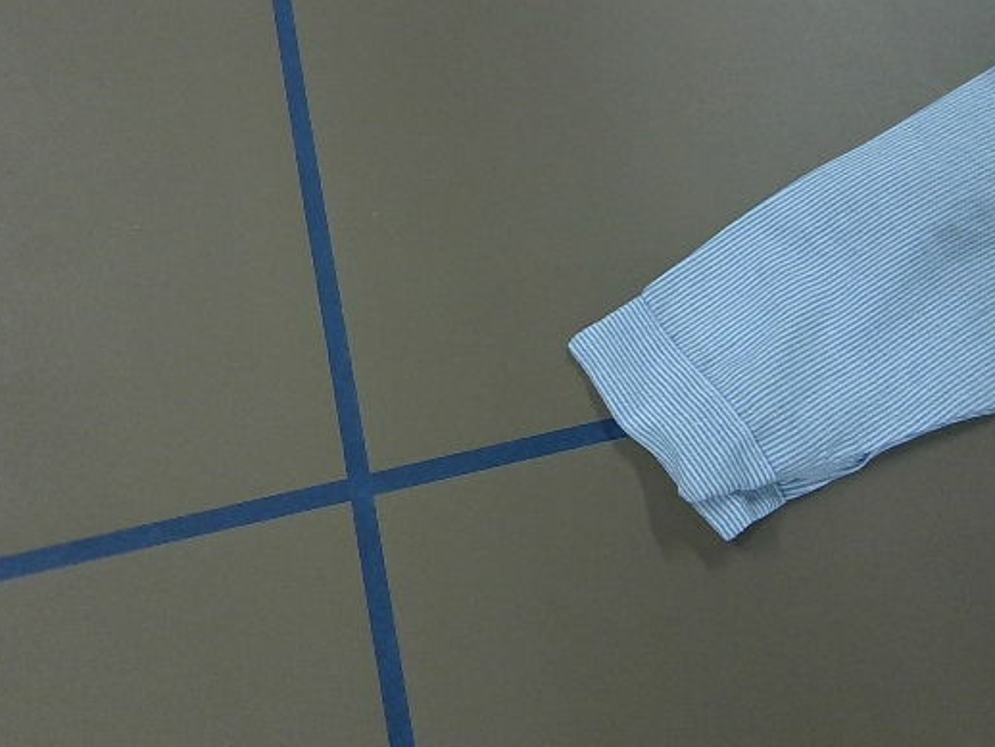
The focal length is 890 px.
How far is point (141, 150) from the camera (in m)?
0.449
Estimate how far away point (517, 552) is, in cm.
38.8
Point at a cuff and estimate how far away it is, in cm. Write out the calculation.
Pixel: (663, 402)
Opposite edges: (599, 321), (760, 518)
Apparent size = √((760 - 599)² + (518 - 321)²) = 254 px
True size ≈ 11.3 cm
Distance = focal length × true size / apparent size = 890 × 11.3 / 254 = 39.6 cm
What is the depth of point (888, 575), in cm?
38.8
